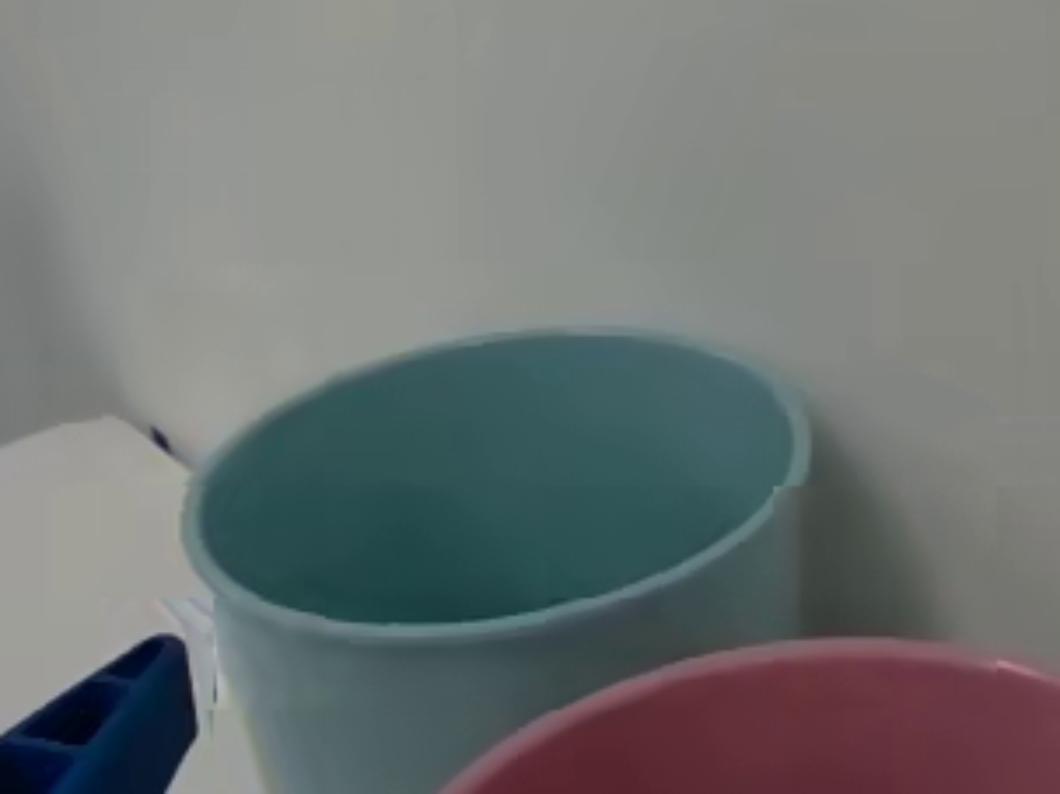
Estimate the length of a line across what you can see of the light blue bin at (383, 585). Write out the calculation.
Real span ≈ 16.7 cm
Edges: (238, 706), (768, 378)
Apparent span = √((768 − 238)² + (706 − 378)²) = 623 px
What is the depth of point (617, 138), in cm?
43.8
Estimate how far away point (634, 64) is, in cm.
42.1
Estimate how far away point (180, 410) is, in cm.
85.0
